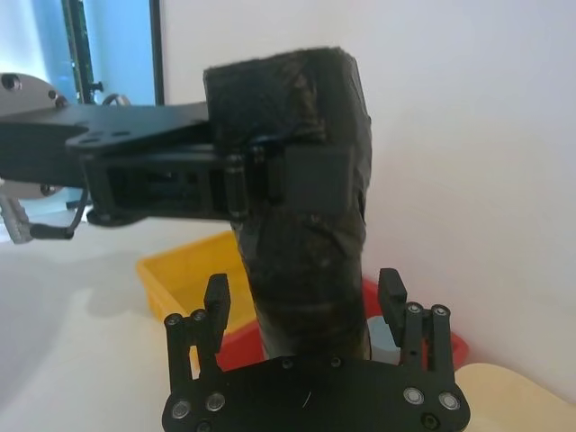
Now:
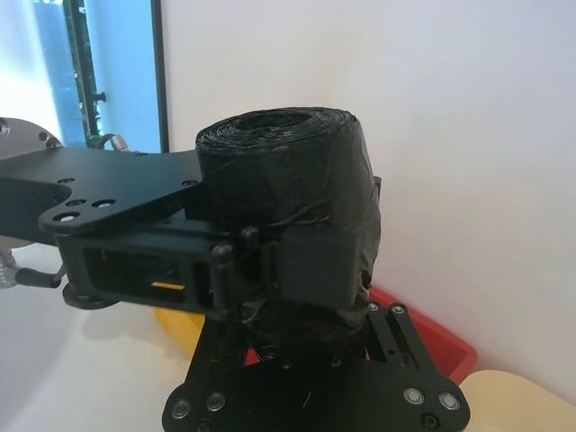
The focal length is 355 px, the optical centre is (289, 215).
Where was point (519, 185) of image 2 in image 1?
[515, 179]
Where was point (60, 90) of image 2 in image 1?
[57, 80]
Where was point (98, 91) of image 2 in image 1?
[95, 81]
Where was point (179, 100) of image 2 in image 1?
[176, 90]
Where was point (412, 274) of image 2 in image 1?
[407, 267]
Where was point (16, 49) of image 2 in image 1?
[12, 36]
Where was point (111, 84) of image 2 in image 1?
[108, 73]
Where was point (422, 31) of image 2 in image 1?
[421, 22]
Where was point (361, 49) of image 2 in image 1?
[359, 40]
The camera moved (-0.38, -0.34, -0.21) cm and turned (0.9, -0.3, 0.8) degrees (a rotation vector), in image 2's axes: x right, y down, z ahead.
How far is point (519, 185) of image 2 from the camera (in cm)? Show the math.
Same point in image 1: (515, 179)
Lens distortion: small
Corrected for the turn = (515, 179) rotated by (-0.9, 0.3, -0.8) degrees = (517, 181)
Disparity in y = 181 - 185 = -4 px, too small to triangulate
Estimated depth ≈ 32.3 cm
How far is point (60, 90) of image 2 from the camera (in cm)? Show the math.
Same point in image 1: (57, 80)
Lens distortion: small
Corrected for the turn = (57, 80) rotated by (-0.9, 0.3, -0.8) degrees = (59, 90)
Disparity in x = 59 - 60 = -1 px, too small to triangulate
Estimated depth ≈ 145.3 cm
